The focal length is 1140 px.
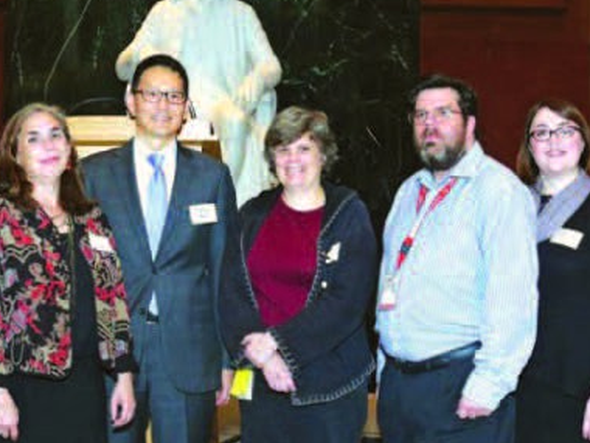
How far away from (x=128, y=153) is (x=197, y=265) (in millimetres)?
382

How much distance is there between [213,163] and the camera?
133 inches

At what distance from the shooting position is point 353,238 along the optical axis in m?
3.07

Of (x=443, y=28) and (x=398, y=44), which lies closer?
(x=398, y=44)

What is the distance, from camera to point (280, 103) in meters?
7.33

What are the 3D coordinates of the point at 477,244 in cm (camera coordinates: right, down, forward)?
(46, 6, 286)

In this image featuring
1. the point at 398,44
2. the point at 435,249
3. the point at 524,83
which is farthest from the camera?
the point at 524,83

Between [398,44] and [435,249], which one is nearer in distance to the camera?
[435,249]

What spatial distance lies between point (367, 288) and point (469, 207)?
383 mm

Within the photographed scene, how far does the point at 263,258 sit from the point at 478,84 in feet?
21.0

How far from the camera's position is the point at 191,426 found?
128 inches

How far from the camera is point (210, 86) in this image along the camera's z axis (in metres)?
6.06

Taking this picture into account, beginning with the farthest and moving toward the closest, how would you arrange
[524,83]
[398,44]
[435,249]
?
[524,83] > [398,44] > [435,249]

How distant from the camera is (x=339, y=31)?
23.8 ft

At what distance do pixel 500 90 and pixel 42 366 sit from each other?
6.96 meters

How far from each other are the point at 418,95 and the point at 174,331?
0.95m

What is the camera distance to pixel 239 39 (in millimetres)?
6097

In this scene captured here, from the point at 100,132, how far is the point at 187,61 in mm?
2063

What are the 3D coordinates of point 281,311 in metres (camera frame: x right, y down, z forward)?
(-0.04, 0.24, 3.08)

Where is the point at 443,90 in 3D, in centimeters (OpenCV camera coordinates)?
(39, -34, 299)

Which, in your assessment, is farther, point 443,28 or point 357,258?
point 443,28

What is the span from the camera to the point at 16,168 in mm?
2855

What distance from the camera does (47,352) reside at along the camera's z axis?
2767mm
